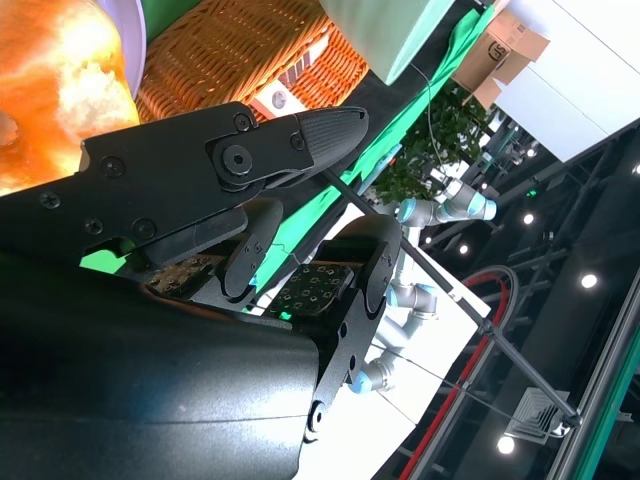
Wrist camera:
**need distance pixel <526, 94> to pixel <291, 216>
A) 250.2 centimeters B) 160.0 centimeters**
B) 160.0 centimeters

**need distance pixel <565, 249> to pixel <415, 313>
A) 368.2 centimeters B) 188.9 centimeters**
B) 188.9 centimeters

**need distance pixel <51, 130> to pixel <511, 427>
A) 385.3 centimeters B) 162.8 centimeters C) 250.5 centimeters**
C) 250.5 centimeters

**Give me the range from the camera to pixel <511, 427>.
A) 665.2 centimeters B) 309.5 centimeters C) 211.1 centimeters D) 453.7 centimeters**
C) 211.1 centimeters

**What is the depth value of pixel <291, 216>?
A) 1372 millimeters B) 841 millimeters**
B) 841 millimeters

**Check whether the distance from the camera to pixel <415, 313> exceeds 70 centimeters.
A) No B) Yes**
B) Yes

